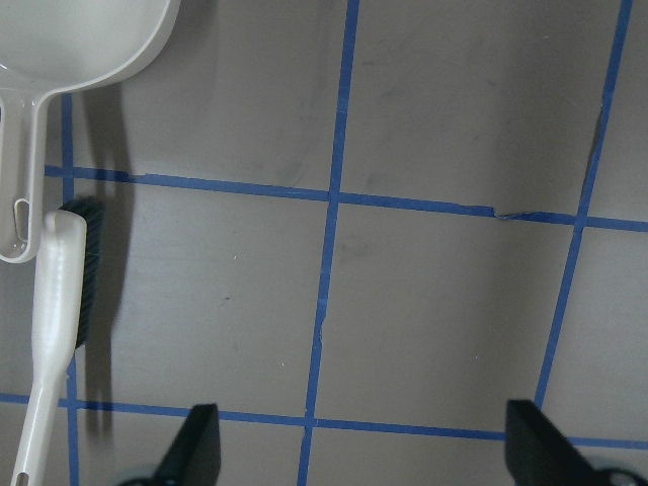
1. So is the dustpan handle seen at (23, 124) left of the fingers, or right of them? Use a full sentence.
To center on the dustpan handle seen at (23, 124), the arm must translate left.
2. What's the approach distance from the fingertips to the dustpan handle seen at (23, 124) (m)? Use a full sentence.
Ignoring sideways offset, the dustpan handle seen at (23, 124) is ahead of the fingertips along the tool axis by 0.201 metres.
